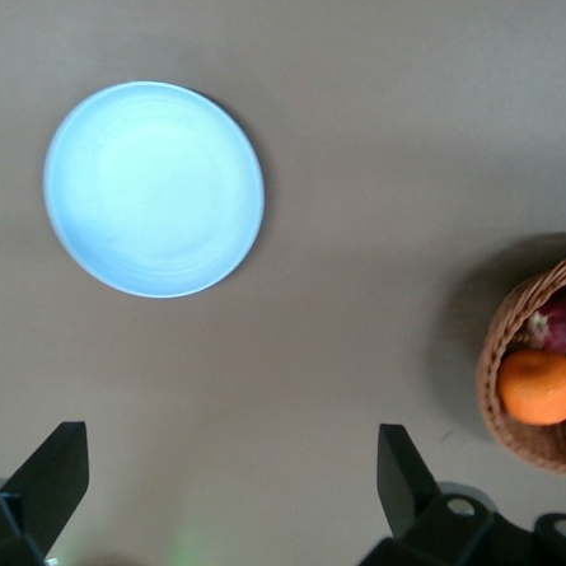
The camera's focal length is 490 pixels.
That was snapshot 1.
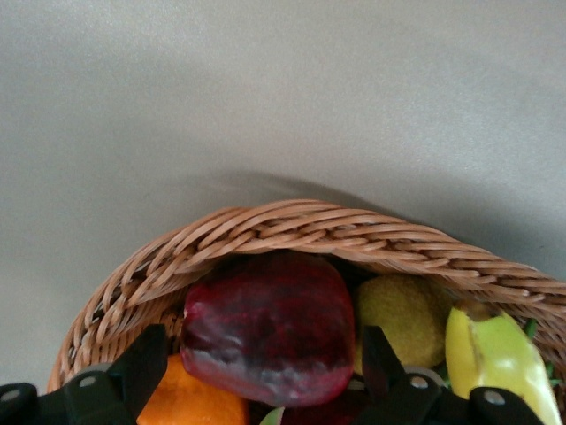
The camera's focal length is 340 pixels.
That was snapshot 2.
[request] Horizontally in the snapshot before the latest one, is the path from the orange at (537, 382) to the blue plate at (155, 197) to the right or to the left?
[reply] Left
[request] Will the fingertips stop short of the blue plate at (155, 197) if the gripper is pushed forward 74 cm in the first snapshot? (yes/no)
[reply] No
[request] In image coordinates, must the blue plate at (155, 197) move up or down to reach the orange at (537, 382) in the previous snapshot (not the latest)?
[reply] Down
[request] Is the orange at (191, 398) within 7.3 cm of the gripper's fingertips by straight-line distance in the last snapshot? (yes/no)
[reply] Yes
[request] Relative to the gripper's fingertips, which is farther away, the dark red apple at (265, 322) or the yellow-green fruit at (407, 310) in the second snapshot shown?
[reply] The yellow-green fruit
